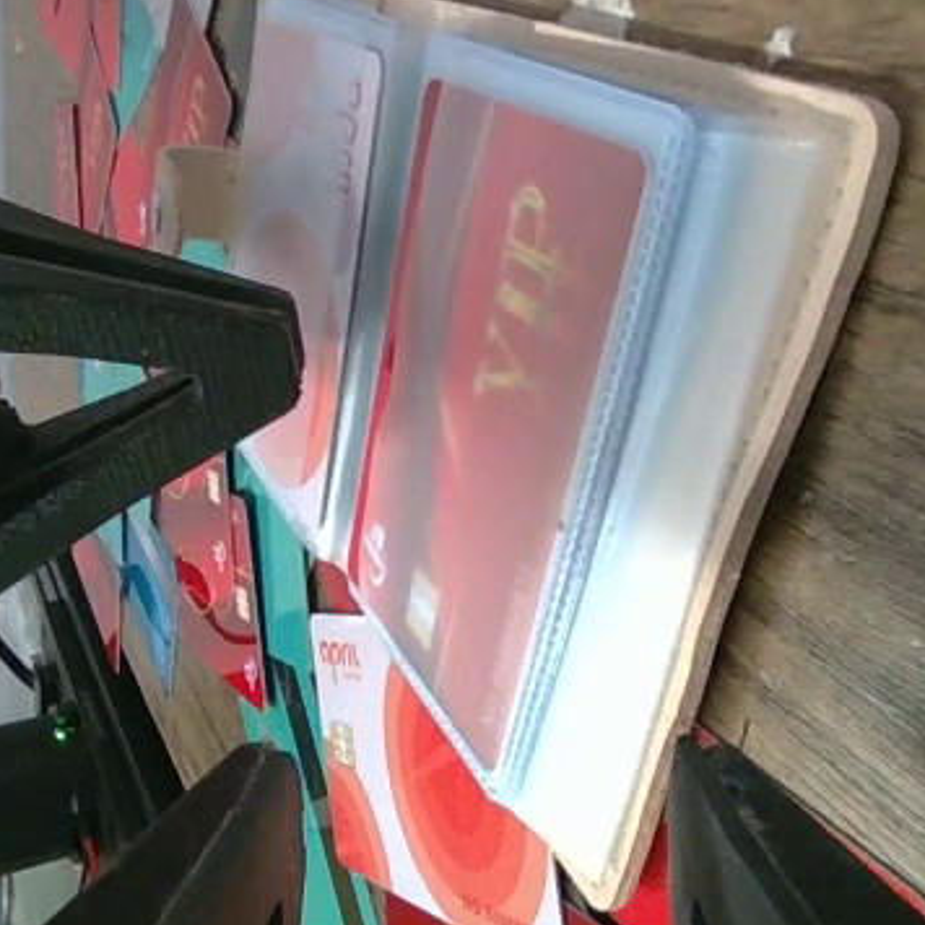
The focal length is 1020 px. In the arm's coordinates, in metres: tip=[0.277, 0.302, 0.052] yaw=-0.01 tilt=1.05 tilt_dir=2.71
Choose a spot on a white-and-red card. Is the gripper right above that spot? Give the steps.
White-and-red card: pixel (417, 827)
Where the gripper would land: (767, 727)
Offset right in the image ≈ -0.081 m
Offset up in the image ≈ -0.044 m
Image right, in the arm's axes = (cos(yaw), sin(yaw)) = (cos(-0.01), sin(-0.01)) = (1.000, -0.010)
Image up, in the arm's axes = (-sin(yaw), cos(yaw)) = (0.010, 1.000)
Move = offset right × image right + offset up × image up = -0.081 × (1.000, -0.010) + (-0.044) × (0.010, 1.000) = (-0.081, -0.043) m
Goal = tip + move = (0.277, 0.302) + (-0.081, -0.043) = (0.196, 0.259) m
Distance to move = √((-0.081)² + (-0.043)²) = 0.092 m
Lined up (within 0.02 m)? 0.092 ≥ 0.02, so no
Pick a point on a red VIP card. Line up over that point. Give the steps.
Red VIP card: pixel (520, 216)
Where the gripper would land: (767, 727)
Offset right in the image ≈ -0.030 m
Offset up in the image ≈ 0.060 m
Image right, in the arm's axes = (cos(yaw), sin(yaw)) = (cos(-0.01), sin(-0.01)) = (1.000, -0.010)
Image up, in the arm's axes = (-sin(yaw), cos(yaw)) = (0.010, 1.000)
Move = offset right × image right + offset up × image up = -0.030 × (1.000, -0.010) + 0.060 × (0.010, 1.000) = (-0.029, 0.060) m
Goal = tip + move = (0.277, 0.302) + (-0.029, 0.060) = (0.248, 0.362) m
Distance to move = √((-0.029)² + 0.060²) = 0.067 m
Lined up before moving (within 0.02 m)? 0.067 ≥ 0.02, so no
